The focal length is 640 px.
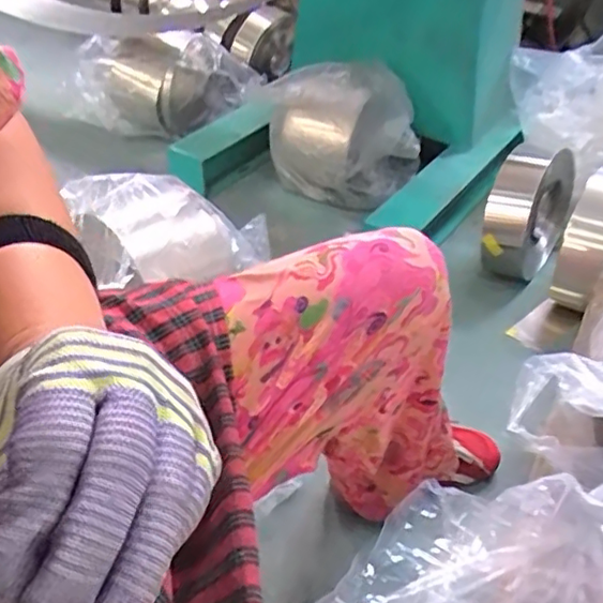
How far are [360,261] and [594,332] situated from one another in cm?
40.9

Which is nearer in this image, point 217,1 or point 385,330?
point 385,330

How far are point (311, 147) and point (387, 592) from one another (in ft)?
3.215

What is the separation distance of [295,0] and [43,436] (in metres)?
2.026

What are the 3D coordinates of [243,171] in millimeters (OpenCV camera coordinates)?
(-134, -300, 1487)

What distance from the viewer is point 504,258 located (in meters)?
1.193

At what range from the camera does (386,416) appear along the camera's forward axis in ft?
1.819

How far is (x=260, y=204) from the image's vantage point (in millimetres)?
1479

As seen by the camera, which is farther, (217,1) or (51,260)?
(217,1)

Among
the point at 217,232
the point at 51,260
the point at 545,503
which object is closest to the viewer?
the point at 51,260

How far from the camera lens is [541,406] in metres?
0.656

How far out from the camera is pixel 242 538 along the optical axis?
0.350 metres

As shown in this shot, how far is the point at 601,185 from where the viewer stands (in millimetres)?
1088

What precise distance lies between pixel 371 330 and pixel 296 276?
68 mm

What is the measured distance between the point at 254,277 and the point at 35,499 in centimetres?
30.5

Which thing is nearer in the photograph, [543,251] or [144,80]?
[543,251]

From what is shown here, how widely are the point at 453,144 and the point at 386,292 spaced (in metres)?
0.980

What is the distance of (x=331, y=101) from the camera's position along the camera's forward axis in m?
1.331

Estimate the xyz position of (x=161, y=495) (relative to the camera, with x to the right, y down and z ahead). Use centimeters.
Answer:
(-4.3, 5.9, 19.3)

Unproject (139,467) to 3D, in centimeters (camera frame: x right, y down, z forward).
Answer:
(-4.9, 5.0, 19.1)

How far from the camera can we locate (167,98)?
4.950ft

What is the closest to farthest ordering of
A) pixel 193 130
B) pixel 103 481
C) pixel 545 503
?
pixel 103 481
pixel 545 503
pixel 193 130

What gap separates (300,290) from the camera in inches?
18.06
